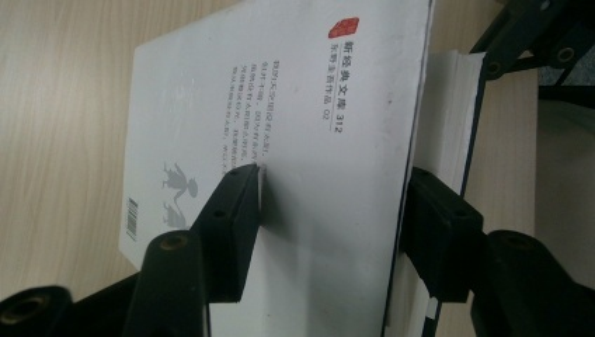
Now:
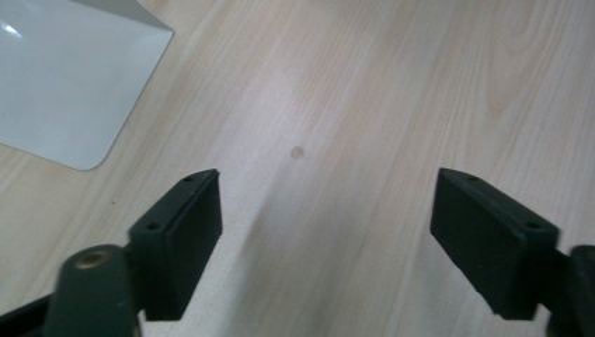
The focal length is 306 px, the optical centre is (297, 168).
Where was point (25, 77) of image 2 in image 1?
out of view
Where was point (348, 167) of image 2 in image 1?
out of view
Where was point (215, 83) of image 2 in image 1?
out of view
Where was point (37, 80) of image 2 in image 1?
out of view
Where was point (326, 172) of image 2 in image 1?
out of view
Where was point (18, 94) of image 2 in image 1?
out of view
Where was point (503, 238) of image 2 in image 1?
on the gripper
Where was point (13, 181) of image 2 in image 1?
out of view
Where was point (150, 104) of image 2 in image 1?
out of view
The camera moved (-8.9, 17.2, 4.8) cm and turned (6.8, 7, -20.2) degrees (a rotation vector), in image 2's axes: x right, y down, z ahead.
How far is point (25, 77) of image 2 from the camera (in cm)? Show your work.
Same point in image 1: out of view, so can't triangulate
Depth ≈ 15.7 cm
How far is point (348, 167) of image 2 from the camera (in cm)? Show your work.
Same point in image 1: out of view, so can't triangulate
Depth ≈ 14.3 cm
